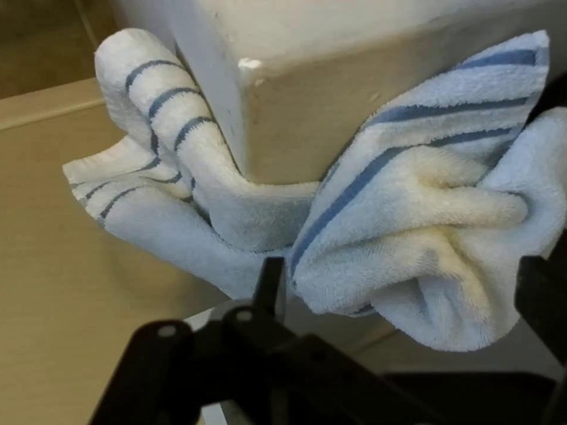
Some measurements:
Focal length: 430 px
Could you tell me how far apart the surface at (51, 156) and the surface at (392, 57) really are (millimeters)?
854 mm.

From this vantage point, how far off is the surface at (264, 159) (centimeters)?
22.3 cm.

